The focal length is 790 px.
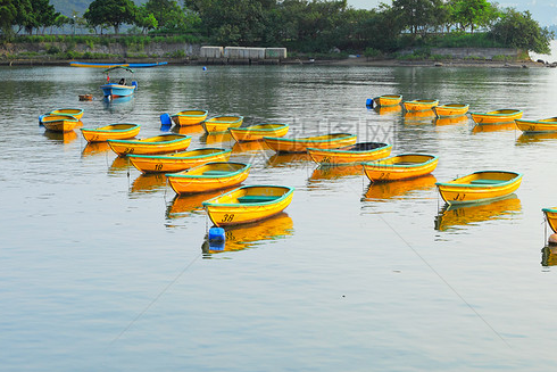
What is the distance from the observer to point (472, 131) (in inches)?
2628

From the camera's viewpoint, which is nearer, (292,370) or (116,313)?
(292,370)

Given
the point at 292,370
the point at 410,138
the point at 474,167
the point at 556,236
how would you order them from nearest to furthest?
the point at 292,370 → the point at 556,236 → the point at 474,167 → the point at 410,138

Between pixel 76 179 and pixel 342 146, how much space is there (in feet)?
52.9

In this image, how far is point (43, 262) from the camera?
29.3m

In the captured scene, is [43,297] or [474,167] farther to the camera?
[474,167]

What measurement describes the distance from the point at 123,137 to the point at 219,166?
668 inches

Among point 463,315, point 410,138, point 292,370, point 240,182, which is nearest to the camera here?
point 292,370

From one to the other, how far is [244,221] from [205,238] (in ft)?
6.72

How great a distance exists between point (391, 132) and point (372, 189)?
81.7 ft

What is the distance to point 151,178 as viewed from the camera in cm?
4589

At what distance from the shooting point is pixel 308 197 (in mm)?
40175

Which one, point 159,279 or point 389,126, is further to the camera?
point 389,126

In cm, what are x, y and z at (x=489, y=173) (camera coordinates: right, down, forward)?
(1029, -61, 3821)

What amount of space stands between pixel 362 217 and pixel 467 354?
15.4 m

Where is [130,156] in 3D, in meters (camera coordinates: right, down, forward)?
(-8.48, -1.71, 45.59)

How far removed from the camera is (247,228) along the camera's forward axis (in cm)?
3380

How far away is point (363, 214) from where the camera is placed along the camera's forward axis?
119 ft

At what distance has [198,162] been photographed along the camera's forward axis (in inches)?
1752

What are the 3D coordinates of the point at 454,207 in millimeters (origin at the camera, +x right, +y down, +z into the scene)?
(8341, 1023, 37302)

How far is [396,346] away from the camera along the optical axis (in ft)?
69.4

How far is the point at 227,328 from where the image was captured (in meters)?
22.7

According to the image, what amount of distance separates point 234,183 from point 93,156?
1687 cm
